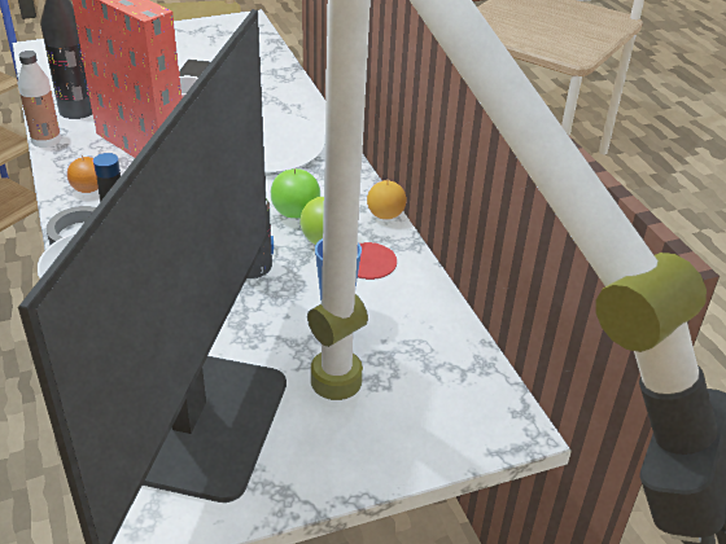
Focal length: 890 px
Operator: I'd like to know which is nearer the camera: the coaster at 376,260 or the monitor at 162,311.
Robot: The monitor.
Operator: Camera-to-surface at 248,297 range (centimeters)?
Robot: About 131.7 cm.
Operator: So is the bottle at 38,102 further from the camera than 300 cm, would you say? (Y/N)
Robot: N.
Operator: Work out which of the surface at 239,424 and the surface at 49,150 is closer to the camera.
Robot: The surface at 239,424.
Operator: Who is nearer to the camera, the surface at 237,281 or the surface at 678,295?
Robot: The surface at 678,295.
